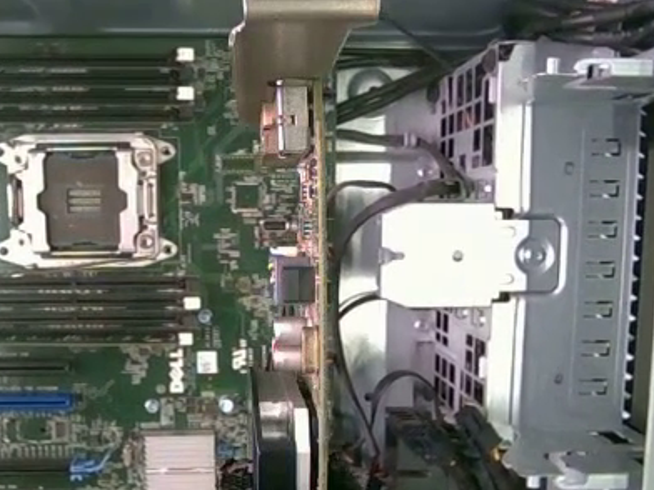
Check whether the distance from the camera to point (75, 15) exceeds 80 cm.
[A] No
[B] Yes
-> [A] No
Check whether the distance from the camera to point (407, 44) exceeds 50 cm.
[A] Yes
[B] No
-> [B] No
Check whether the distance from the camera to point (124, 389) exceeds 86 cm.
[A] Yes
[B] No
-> [B] No
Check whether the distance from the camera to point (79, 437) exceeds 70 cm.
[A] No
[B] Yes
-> [A] No
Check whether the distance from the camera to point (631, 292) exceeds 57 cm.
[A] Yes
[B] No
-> [B] No
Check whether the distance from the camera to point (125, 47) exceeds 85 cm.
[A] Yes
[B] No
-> [B] No
